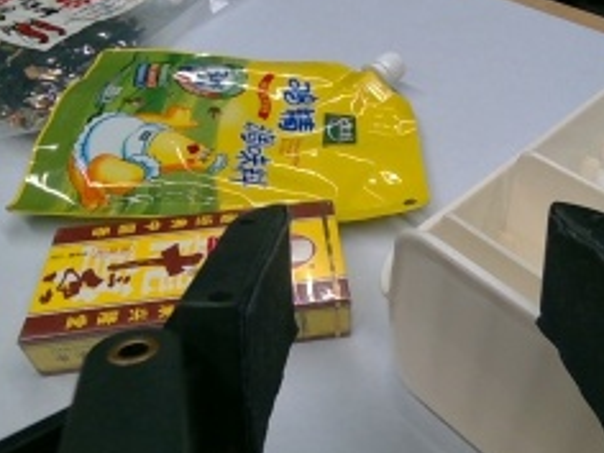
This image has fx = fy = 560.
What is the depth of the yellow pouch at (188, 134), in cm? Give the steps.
True size ~ 20.1 cm
Edges: (41, 131), (417, 139)
Apparent size = sqrt((417 - 41)**2 + (139 - 131)**2) = 376 px
Depth = focal length * true size / apparent size = 560 * 20.1 / 376 = 29.9 cm
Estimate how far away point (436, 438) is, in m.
0.196
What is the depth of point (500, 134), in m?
0.337
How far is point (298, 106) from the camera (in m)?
0.336
